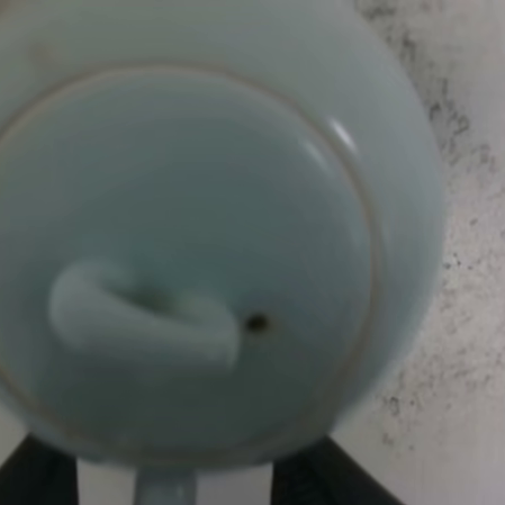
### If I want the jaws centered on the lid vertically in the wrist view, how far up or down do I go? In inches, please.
I'd say 1.9 in up.

